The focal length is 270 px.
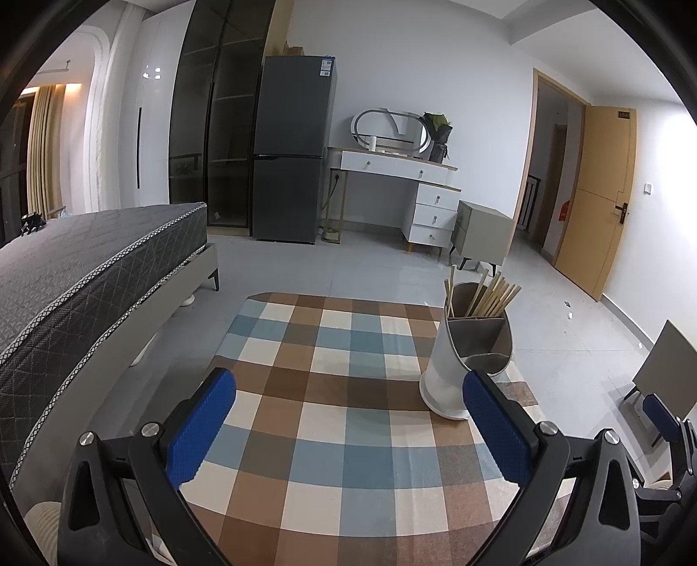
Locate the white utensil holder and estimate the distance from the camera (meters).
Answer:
(453,370), 0.319 meters

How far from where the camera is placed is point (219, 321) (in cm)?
105.1

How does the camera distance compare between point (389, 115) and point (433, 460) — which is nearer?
point (433, 460)

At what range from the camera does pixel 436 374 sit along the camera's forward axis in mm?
350

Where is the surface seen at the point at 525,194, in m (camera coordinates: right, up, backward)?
(2.868, 1.657, -3.402)

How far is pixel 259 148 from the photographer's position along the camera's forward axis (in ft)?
5.148

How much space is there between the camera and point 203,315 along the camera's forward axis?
1.071 meters

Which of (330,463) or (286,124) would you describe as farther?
(286,124)

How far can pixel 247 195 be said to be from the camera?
184.5 cm

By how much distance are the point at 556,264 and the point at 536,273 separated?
0.686 meters

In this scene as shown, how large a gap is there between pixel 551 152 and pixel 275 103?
410.1 centimetres

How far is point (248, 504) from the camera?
22.0cm

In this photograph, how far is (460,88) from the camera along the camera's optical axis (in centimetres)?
166.0

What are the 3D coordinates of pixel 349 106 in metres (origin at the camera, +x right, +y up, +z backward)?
(0.019, 1.594, -1.830)

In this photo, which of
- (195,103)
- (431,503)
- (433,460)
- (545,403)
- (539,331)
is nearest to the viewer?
(431,503)

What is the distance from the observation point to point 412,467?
0.289 metres

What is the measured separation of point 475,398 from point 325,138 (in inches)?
75.26

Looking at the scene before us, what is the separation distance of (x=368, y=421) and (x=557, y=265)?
3.249m

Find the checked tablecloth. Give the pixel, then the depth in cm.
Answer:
(331, 392), 39.3 cm
